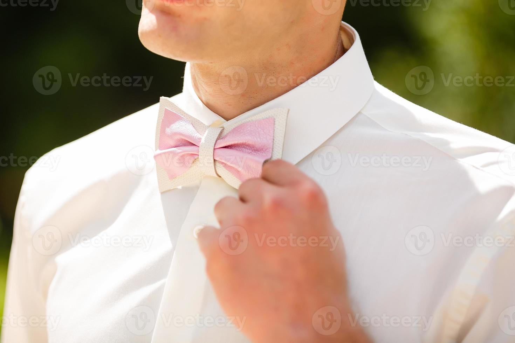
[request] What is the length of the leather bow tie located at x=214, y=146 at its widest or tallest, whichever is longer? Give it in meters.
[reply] 0.107 m
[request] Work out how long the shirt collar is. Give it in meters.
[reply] 0.161 m
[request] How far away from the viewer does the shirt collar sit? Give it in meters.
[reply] 0.733 m
